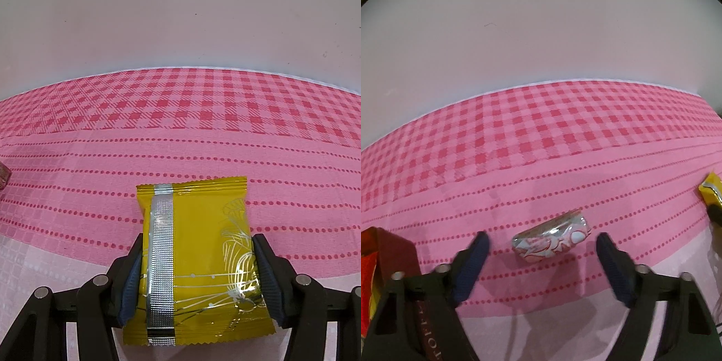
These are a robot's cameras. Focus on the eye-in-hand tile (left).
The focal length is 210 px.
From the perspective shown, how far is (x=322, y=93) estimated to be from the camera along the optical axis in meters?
0.243

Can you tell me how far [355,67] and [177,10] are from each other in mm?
306

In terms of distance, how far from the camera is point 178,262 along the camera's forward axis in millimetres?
95

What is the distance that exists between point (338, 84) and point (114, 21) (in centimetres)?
38.4

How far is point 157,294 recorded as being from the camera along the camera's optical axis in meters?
0.084

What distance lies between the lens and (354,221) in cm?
11.7

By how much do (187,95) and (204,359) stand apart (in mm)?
248

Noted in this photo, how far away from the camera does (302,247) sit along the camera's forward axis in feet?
0.372

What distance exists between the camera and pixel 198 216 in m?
0.112

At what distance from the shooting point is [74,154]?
0.185 meters

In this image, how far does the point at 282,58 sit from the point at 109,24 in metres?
0.275

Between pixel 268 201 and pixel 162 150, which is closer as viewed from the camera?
pixel 268 201

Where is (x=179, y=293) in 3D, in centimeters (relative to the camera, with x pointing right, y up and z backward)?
(-0.1, -5.0, -8.5)

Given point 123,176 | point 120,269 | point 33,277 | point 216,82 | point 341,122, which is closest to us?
point 120,269

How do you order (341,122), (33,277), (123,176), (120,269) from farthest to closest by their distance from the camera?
(341,122)
(123,176)
(33,277)
(120,269)

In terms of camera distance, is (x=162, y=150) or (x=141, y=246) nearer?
(x=141, y=246)

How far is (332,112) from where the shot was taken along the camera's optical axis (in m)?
0.209

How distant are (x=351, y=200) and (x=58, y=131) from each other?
304 millimetres

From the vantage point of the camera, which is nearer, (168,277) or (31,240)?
(168,277)

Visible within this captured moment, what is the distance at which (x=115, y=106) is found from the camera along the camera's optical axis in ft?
0.768

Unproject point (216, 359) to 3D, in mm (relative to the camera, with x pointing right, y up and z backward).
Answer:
(16, -91, -79)

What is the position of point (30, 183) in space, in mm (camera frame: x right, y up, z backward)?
(-145, -2, -167)

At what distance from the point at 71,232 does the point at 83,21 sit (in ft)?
1.072
